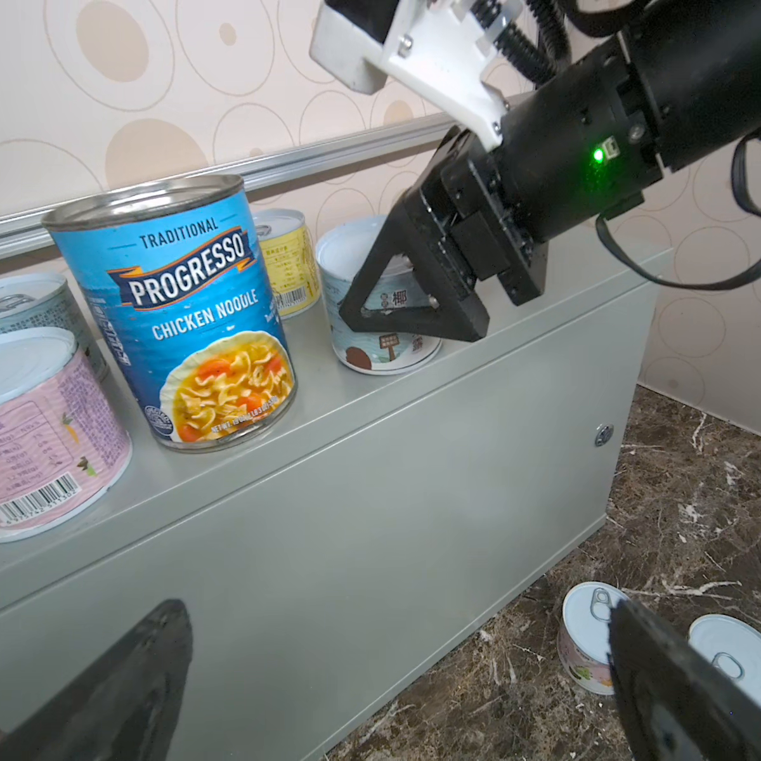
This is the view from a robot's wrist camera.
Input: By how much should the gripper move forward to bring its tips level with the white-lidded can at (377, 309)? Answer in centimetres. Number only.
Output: 15.8
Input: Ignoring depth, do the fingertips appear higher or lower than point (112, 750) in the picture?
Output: higher
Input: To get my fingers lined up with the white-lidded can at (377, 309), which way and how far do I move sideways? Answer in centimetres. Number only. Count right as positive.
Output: -1.0
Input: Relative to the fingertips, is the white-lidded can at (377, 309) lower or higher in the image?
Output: higher
